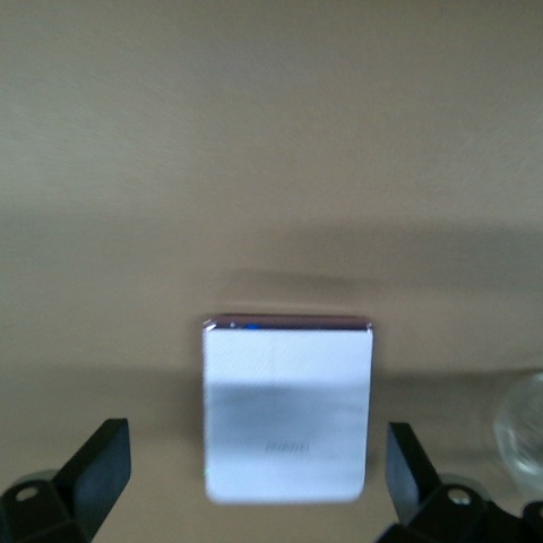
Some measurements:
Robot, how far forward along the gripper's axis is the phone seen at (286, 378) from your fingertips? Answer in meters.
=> Approx. 0.036 m
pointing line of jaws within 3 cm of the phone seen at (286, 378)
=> Yes
